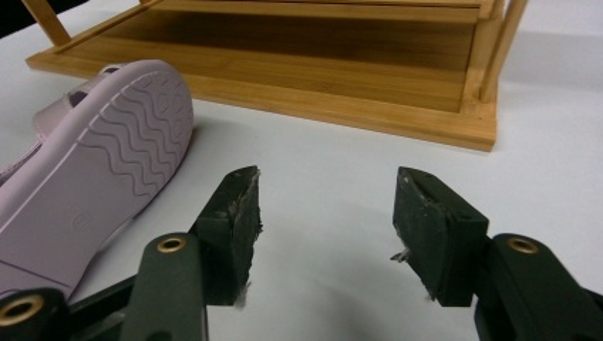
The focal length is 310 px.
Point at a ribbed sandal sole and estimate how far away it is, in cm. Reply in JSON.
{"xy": [101, 166], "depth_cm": 13.9}
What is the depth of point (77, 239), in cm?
13.6
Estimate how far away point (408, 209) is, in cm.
9.1
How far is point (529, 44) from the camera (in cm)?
25.4
